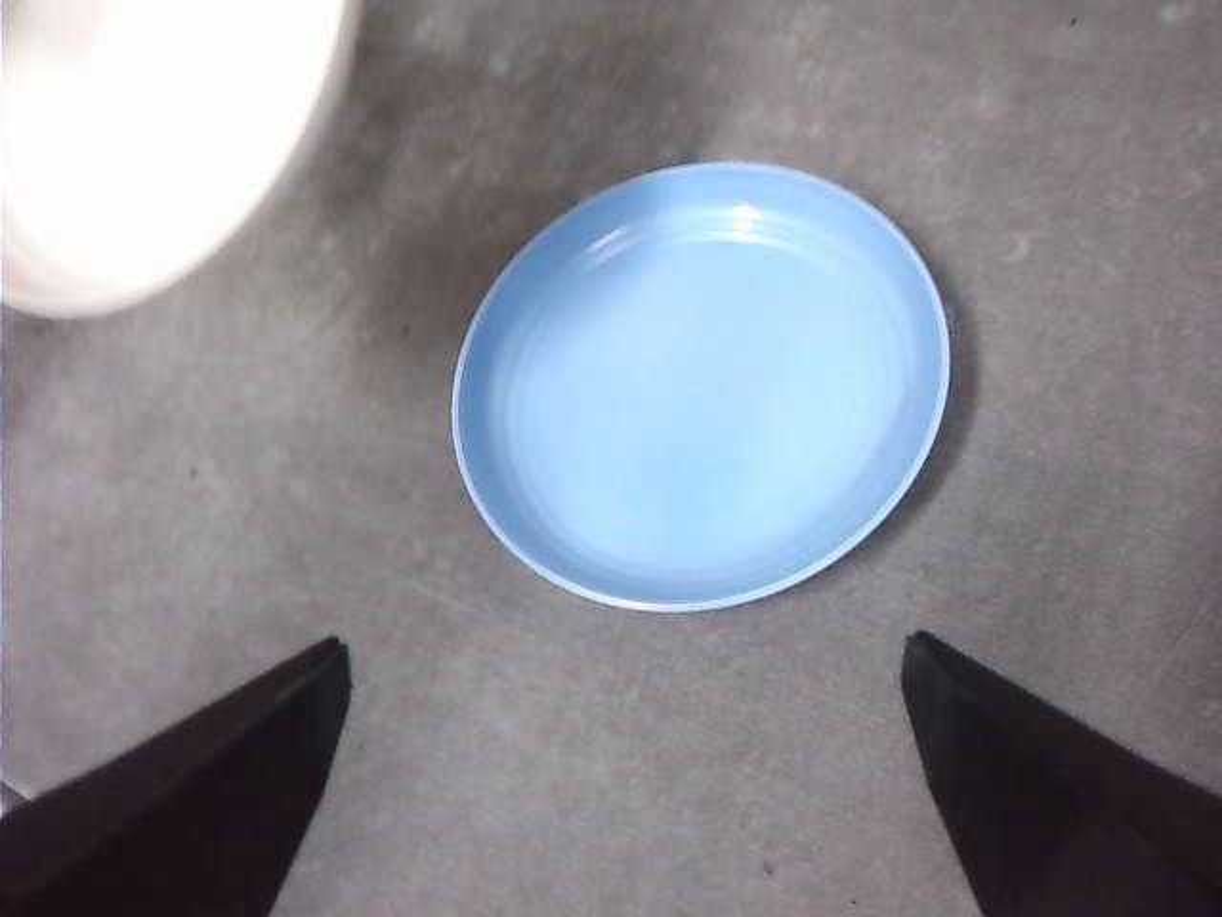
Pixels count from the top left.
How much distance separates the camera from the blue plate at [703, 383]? 14.2 inches.
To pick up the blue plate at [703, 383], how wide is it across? 7.8 inches.
